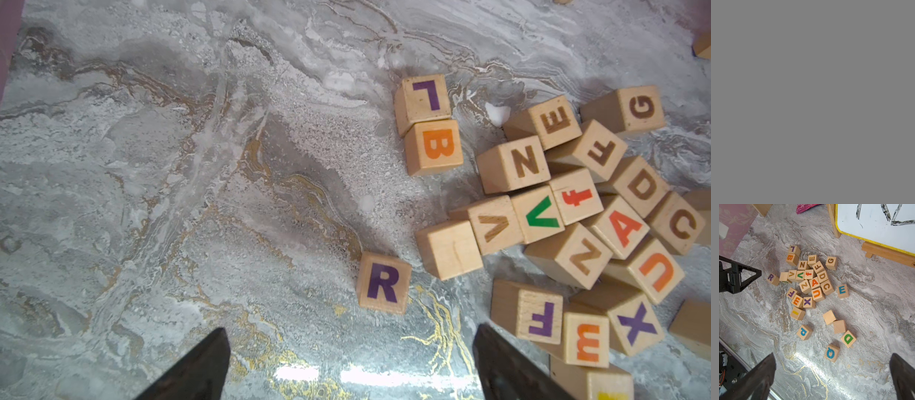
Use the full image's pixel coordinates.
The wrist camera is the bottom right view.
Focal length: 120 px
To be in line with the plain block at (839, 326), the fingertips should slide 0.02 m right.
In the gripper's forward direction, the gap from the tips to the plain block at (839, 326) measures 0.18 m.
